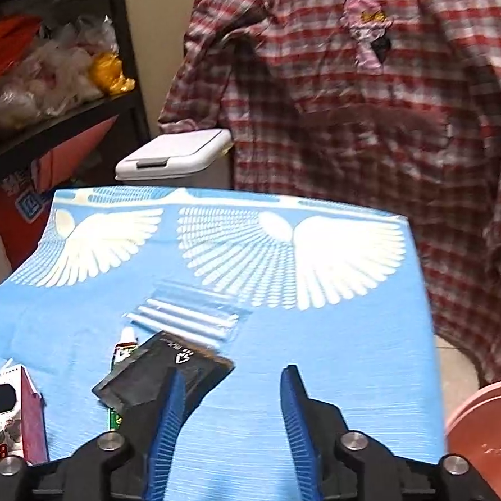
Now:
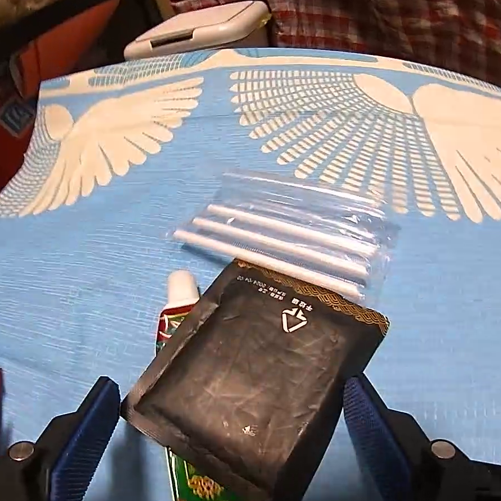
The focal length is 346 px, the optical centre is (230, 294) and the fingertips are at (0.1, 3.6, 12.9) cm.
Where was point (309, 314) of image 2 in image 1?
[191, 356]
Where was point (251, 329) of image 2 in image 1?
[161, 360]
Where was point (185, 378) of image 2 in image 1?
[128, 378]
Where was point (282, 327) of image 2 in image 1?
[175, 361]
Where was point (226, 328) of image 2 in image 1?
[149, 359]
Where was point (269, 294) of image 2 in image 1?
[173, 347]
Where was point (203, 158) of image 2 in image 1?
[153, 268]
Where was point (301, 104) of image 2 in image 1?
[218, 235]
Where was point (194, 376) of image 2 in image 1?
[128, 375]
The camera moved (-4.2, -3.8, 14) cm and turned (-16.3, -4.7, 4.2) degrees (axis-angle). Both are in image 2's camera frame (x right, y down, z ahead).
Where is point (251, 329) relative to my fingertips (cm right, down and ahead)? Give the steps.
Match in image 1: (161, 360)
Lens distortion: small
Without the rotation = (161, 360) rotated by (16.3, 4.7, -4.2) degrees = (192, 264)
Parallax in y = 264 - 329 = -65 px
Pixels from centre = 264 - 294 = -30 px
Depth = (focal length × move down - pixels from centre × move ahead) / parallax = (346 × (-3.8) - (-30) × 14) / (-65) = (-1314.8 - (-420)) / (-65) = -894.8 / (-65) = 13.8 cm
Right of the camera = (x - centre x) × depth / focal length = (251 - 230) × 13.8 / 346 = 0.8 cm
Down from the camera = (y - centre y) × depth / focal length = (329 - 294) × 13.8 / 346 = 1.4 cm
Offset = (right, down, depth) - fingertips = (0.8, 1.4, 13.8) - (0.1, 3.6, 12.9) = (0.7, -2.2, 0.9) cm
Between the fingers? no
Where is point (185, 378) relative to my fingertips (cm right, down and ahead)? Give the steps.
Match in image 1: (128, 378)
Lens distortion: small
Without the rotation = (128, 378) rotated by (16.3, 4.7, -4.2) degrees = (163, 283)
Parallax in y = 283 - 378 = -95 px
Pixels from centre = 283 - 294 = -11 px
Depth = (focal length × move down - pixels from centre × move ahead) / parallax = (346 × (-3.8) - (-11) × 14) / (-95) = (-1314.8 - (-154)) / (-95) = -1160.8 / (-95) = 12.2 cm
Right of the camera = (x - centre x) × depth / focal length = (185 - 230) × 12.2 / 346 = -1.6 cm
Down from the camera = (y - centre y) × depth / focal length = (378 - 294) × 12.2 / 346 = 3.0 cm
Offset = (right, down, depth) - fingertips = (-1.6, 3.0, 12.2) - (0.1, 3.6, 12.9) = (-1.7, -0.6, -0.7) cm
Between the fingers? yes
